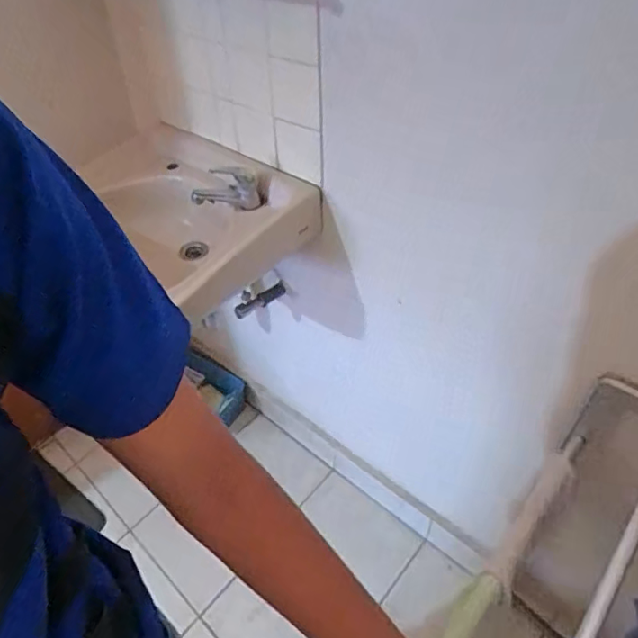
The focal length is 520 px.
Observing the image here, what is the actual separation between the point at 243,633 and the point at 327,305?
30.98 inches

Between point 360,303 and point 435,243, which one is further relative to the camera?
point 360,303

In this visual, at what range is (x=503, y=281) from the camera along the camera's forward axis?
933 mm

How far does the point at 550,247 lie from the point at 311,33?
1.560ft

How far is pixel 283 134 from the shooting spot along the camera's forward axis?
2.986ft

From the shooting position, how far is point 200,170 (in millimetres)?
1059

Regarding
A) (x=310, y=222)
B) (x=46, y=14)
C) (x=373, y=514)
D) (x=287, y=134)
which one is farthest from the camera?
(x=373, y=514)

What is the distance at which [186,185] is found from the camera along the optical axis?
1.067 meters

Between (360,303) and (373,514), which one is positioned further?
(373,514)

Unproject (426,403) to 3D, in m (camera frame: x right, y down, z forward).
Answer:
(0.235, 0.185, 1.224)

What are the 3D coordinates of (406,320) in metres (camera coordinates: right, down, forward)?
(0.171, 0.001, 1.082)

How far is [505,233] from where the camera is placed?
2.705ft

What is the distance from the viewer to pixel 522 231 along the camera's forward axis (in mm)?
807

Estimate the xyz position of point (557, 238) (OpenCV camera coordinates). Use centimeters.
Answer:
(34.1, -11.9, 79.6)

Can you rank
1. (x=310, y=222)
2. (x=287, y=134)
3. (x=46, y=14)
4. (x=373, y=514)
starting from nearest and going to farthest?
1. (x=287, y=134)
2. (x=310, y=222)
3. (x=46, y=14)
4. (x=373, y=514)

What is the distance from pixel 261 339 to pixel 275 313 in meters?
0.146

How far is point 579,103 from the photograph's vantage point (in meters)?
0.507

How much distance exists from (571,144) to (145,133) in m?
0.996

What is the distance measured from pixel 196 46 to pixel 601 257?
2.603ft

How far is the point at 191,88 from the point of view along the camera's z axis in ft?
3.403

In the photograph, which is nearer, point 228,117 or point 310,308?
point 228,117

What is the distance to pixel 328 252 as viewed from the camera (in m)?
1.017

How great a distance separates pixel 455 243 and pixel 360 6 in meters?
0.395
